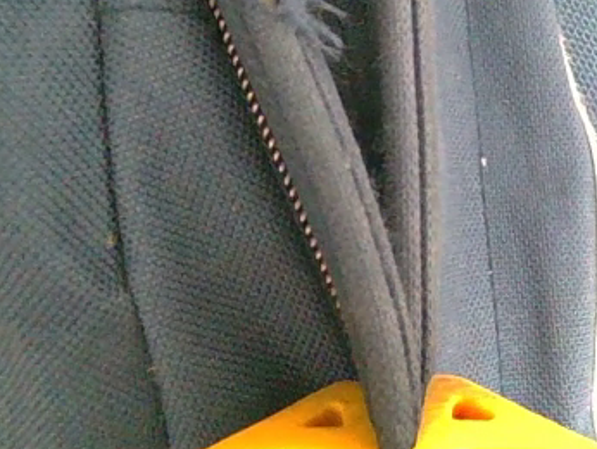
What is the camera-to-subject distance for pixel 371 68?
0.273ft

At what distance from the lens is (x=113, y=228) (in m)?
0.090

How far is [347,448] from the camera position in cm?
7.5

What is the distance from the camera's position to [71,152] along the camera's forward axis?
8.7 cm

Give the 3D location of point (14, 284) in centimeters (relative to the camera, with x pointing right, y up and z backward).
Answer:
(-3.6, -0.7, -9.2)

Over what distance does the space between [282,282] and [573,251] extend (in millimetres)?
52

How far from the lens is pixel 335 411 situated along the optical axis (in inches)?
3.28

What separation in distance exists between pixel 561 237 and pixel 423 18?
50mm

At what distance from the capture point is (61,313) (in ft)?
0.302

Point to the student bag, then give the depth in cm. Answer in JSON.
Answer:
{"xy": [190, 189], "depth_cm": 9.0}

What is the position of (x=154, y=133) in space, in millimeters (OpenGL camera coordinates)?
(-18, 12, -88)

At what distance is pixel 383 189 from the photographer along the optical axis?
8.2 centimetres

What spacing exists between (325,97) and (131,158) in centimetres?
2.8

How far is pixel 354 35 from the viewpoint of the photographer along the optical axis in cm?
8.4

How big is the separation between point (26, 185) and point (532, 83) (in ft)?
0.251
